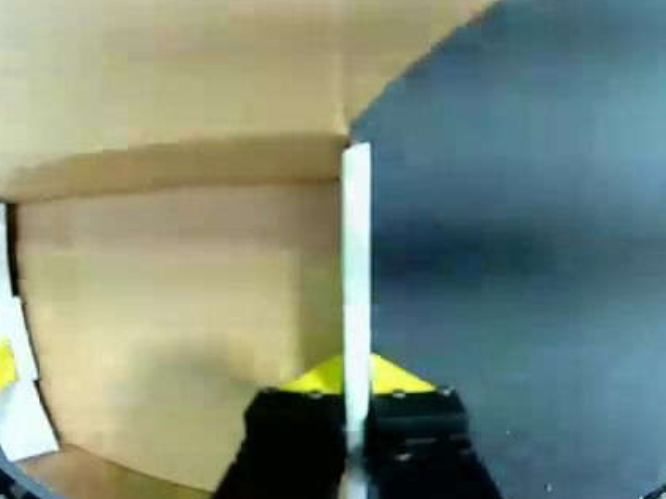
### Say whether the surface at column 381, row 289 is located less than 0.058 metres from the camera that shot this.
No

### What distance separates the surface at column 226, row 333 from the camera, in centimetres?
Roughly 10.8 centimetres.

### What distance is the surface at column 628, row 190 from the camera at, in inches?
4.0 inches, roughly.

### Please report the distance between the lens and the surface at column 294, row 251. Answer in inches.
The surface at column 294, row 251 sits about 4.1 inches away.

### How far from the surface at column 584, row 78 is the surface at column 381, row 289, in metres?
Close to 0.127 metres.

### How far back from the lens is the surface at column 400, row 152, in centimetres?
The surface at column 400, row 152 sits about 10.4 centimetres away.

